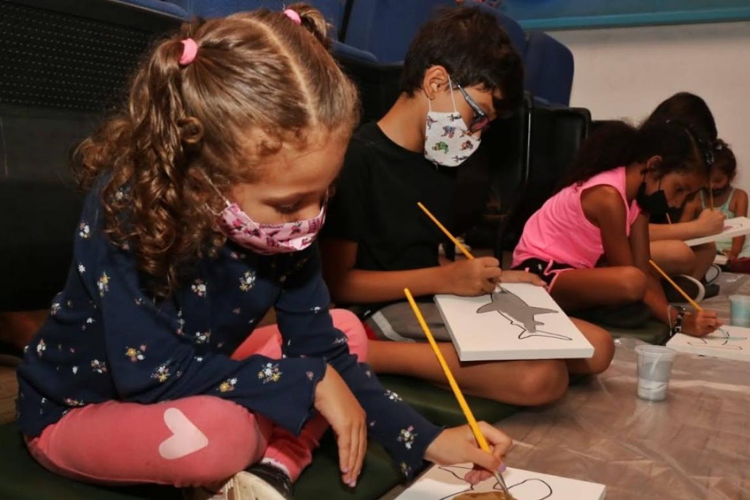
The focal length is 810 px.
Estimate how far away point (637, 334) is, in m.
2.061
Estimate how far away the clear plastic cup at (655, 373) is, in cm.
153.4
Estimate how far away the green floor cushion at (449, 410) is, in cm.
141.7
